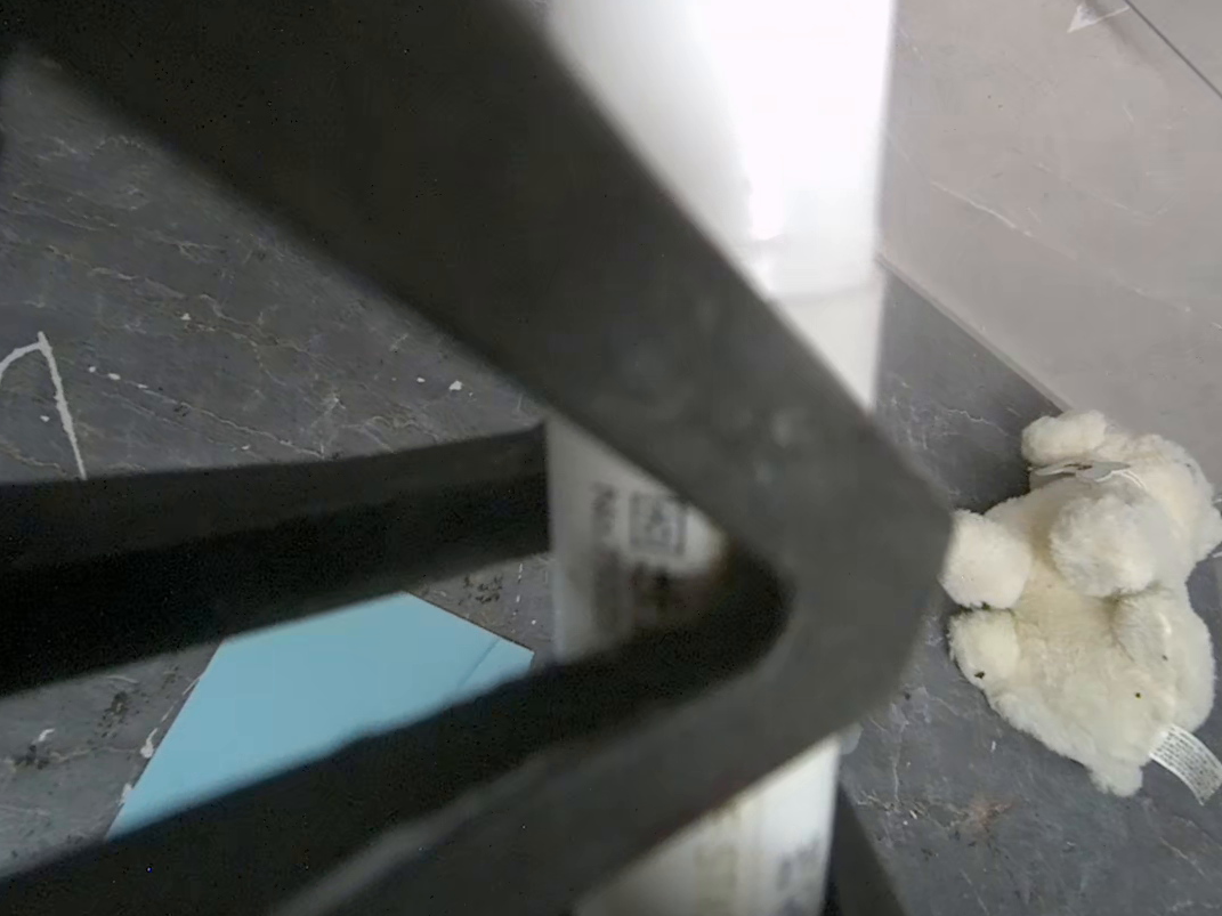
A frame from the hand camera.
Of the two ends of the x-interval covering the white plastic glue stick at (728, 55) and the white plush toy at (1085, 639), which, right or left, is set by the white plastic glue stick at (728, 55)? left
Taking x as the pixel column, increasing rightward, which object would argmax over x return: the white plastic glue stick at (728, 55) or the white plush toy at (1085, 639)? the white plush toy
After mirroring the image top-to-bottom, which would appear higher, the white plastic glue stick at (728, 55) or the white plush toy at (1085, 639)? the white plush toy
